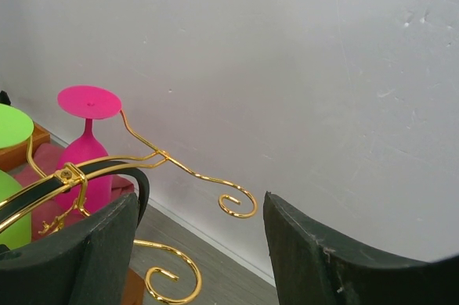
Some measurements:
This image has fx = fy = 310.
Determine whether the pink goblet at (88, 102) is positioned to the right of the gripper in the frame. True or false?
false
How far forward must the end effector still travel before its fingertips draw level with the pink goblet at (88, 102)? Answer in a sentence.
The forward distance from the fingertips along the approach axis to the pink goblet at (88, 102) is 0.217 m.
